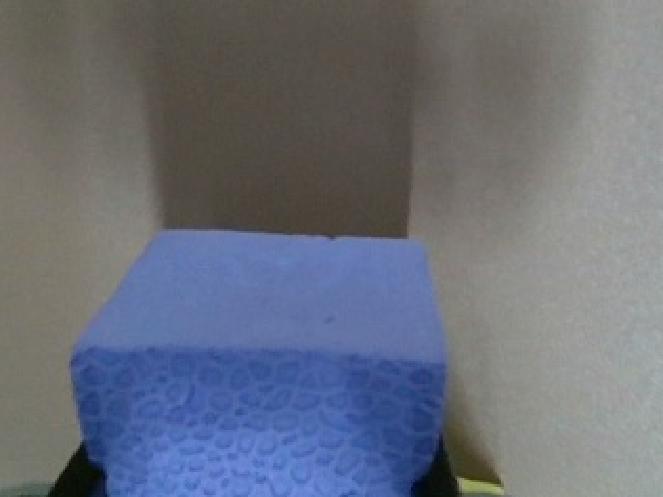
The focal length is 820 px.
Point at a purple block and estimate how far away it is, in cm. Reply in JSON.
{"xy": [261, 370], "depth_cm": 12.6}
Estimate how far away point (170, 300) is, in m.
0.141
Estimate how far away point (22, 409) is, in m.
0.250
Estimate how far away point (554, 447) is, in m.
0.208
